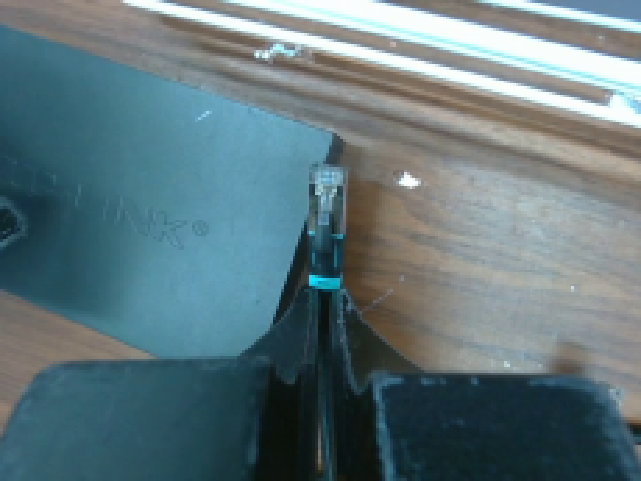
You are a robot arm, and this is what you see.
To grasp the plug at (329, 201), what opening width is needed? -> Roughly 1.1 centimetres.
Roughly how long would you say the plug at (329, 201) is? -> Roughly 4.2 centimetres.
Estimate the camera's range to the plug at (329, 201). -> Roughly 12.1 centimetres.
